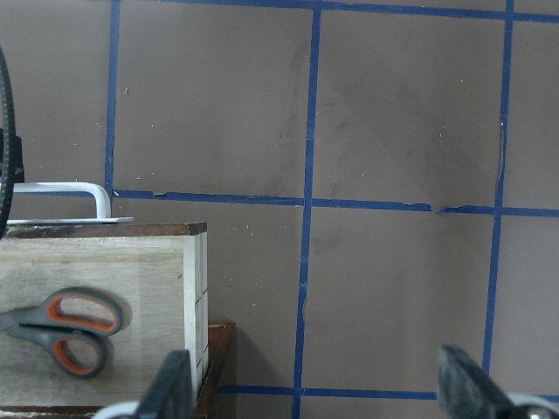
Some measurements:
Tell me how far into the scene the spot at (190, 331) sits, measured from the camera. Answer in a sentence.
The range from the camera to the spot at (190, 331) is 324 mm.
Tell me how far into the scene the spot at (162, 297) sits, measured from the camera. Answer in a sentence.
The range from the camera to the spot at (162, 297) is 345 mm.
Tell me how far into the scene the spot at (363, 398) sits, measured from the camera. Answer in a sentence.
The range from the camera to the spot at (363, 398) is 512 mm.
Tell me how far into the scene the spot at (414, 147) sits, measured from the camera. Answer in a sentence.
The range from the camera to the spot at (414, 147) is 498 mm.
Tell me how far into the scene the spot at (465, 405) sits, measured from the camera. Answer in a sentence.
The range from the camera to the spot at (465, 405) is 124 mm.
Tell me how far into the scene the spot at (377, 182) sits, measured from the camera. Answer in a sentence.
The range from the camera to the spot at (377, 182) is 499 mm.
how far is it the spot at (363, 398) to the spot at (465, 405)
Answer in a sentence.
The 3D distance between the spot at (363, 398) and the spot at (465, 405) comes to 429 mm.
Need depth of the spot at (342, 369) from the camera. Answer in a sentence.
The camera is separated from the spot at (342, 369) by 510 mm.
